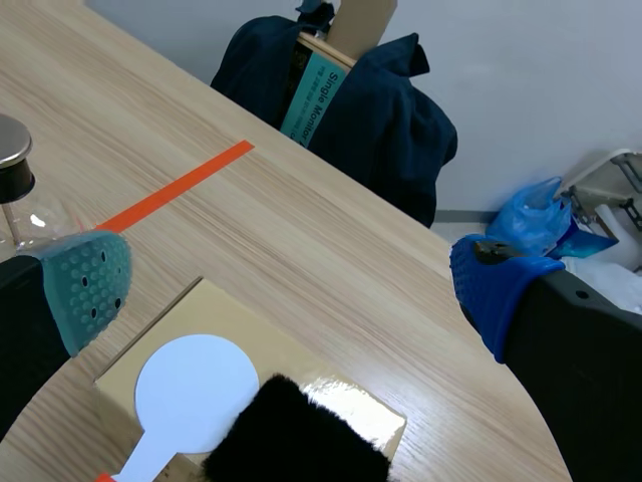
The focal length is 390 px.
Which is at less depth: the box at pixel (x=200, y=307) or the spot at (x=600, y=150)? the box at pixel (x=200, y=307)
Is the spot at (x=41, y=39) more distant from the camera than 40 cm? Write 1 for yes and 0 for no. 1
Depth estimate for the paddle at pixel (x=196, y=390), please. 24 cm
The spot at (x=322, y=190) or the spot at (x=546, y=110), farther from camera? the spot at (x=546, y=110)
